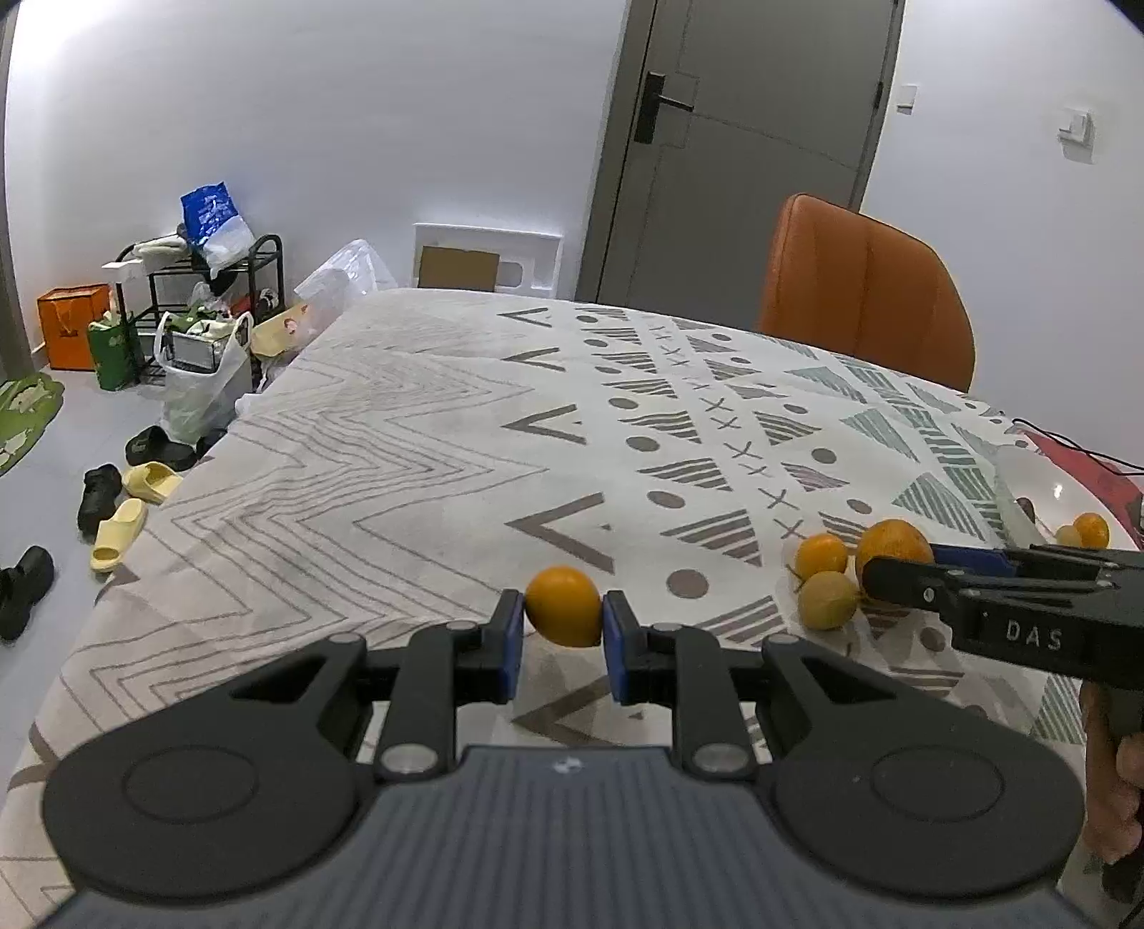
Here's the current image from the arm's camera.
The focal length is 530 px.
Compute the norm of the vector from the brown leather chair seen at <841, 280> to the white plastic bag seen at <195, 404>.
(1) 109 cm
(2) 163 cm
(2) 163 cm
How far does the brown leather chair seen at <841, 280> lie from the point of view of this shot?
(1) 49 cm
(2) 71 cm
(2) 71 cm
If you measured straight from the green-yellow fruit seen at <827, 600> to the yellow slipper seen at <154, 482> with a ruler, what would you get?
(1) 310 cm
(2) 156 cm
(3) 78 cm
(2) 156 cm
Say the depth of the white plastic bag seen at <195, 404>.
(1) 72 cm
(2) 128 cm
(2) 128 cm
